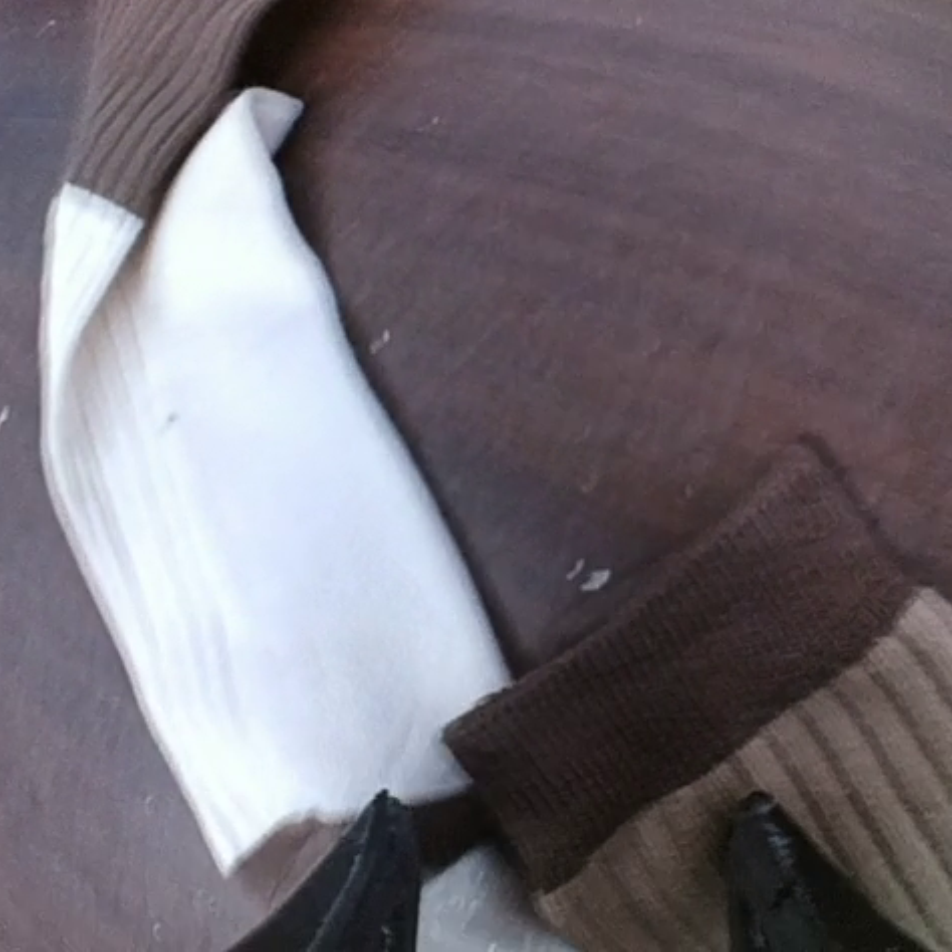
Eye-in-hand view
Prompt: Please find the distance between the sock at (780,665) and the gripper's fingertips. Reply in plain English.
Response: Looks like 40 millimetres.

Prompt: Is the dark brown cuff at (784,595) to the gripper's left or to its right? Reply in plain English.
Response: Right, that's it.

Prompt: How far does the hand have to reach forward to get level with the dark brown cuff at (784,595)? Reply in plain English.
Response: 17 millimetres along the approach axis.

